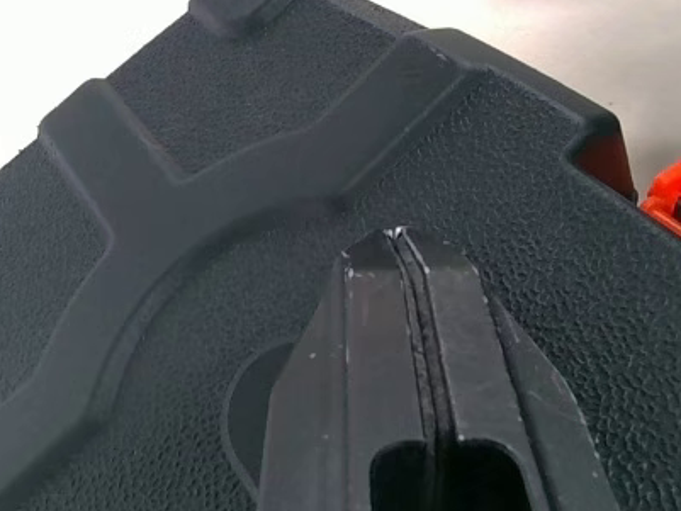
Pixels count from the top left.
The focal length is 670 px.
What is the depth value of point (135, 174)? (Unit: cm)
13.8 cm.
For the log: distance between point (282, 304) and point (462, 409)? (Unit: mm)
51 mm.
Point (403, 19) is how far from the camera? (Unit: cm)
13.2 cm.
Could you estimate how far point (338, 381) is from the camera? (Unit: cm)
6.6 cm.
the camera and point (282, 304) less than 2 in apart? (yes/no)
No.
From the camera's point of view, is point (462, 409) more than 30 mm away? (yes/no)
Yes.
